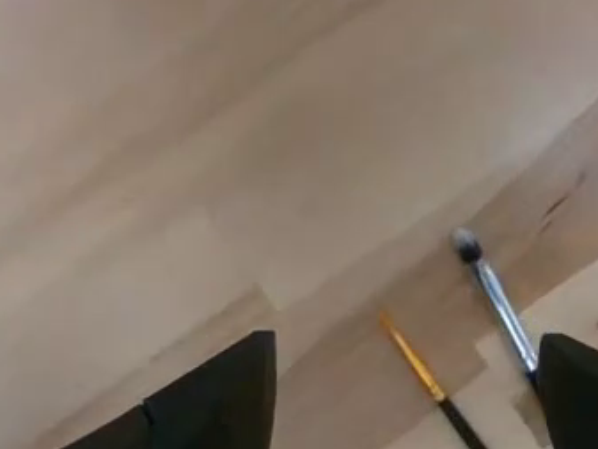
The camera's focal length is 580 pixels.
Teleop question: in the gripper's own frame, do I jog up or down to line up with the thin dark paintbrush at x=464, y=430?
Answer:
Shift down.
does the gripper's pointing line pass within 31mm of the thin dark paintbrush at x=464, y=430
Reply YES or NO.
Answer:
NO
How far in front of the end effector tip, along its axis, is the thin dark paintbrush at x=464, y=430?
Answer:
The thin dark paintbrush at x=464, y=430: 6.6cm.
